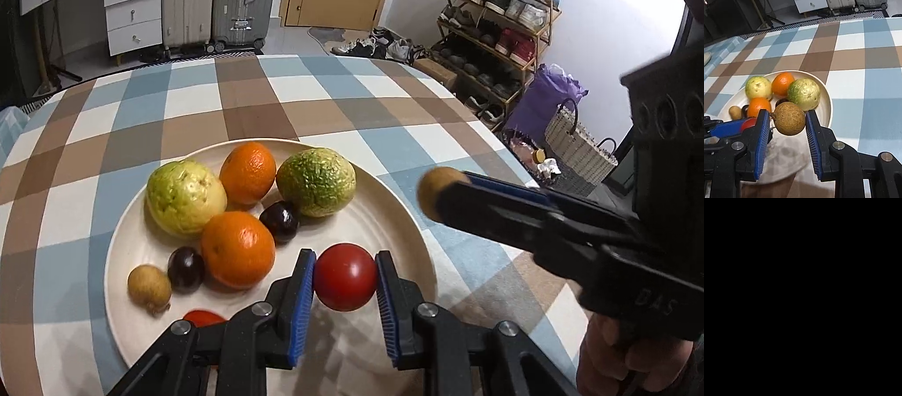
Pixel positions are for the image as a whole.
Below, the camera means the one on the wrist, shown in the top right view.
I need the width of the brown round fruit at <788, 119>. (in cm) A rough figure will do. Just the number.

3

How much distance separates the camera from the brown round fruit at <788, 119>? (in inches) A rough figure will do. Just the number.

5

